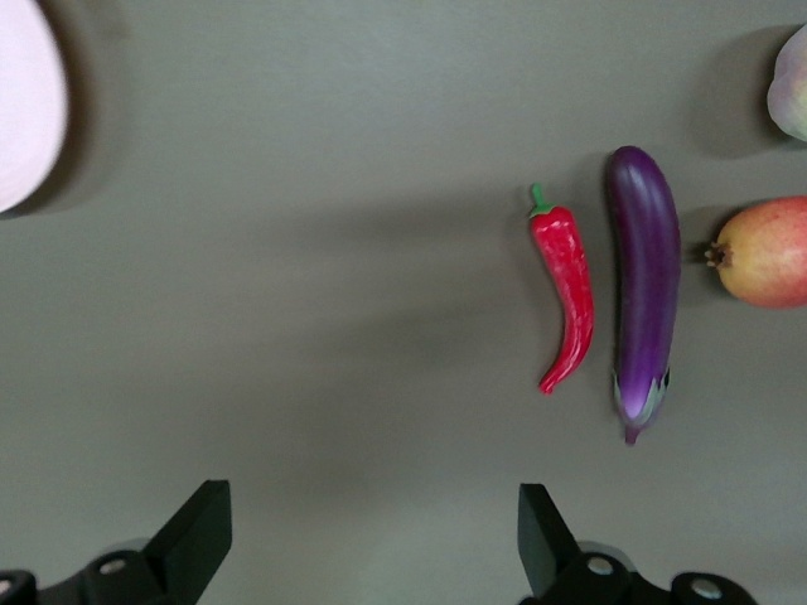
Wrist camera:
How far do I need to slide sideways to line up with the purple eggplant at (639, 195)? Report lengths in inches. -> Should be 6.6 inches right.
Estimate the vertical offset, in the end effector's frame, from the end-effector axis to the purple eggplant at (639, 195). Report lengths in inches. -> It's 4.8 inches up.
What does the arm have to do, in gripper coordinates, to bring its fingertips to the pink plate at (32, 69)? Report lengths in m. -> It's 0.234 metres left, 0.203 metres up and 0.170 metres forward in the gripper's frame.
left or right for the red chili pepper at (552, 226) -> Looks like right.
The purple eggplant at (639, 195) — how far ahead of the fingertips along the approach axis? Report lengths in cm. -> That'd be 17.6 centimetres.
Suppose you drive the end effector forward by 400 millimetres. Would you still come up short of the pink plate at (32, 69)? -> Nope
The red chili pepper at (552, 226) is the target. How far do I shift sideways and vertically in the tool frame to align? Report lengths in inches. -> It's 4.5 inches right and 4.1 inches up.
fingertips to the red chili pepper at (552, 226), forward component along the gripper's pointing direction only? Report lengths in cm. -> I'd say 19.6 centimetres.
